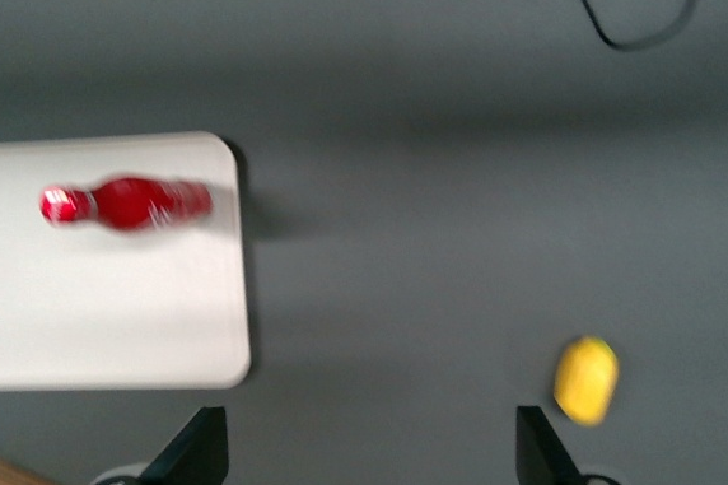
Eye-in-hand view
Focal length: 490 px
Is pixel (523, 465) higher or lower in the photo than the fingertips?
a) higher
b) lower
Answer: b
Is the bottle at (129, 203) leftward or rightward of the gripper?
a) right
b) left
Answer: b
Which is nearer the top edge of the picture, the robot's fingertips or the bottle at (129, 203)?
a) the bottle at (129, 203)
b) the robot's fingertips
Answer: a
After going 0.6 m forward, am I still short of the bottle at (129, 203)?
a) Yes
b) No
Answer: b
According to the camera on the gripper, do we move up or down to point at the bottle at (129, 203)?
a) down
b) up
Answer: b
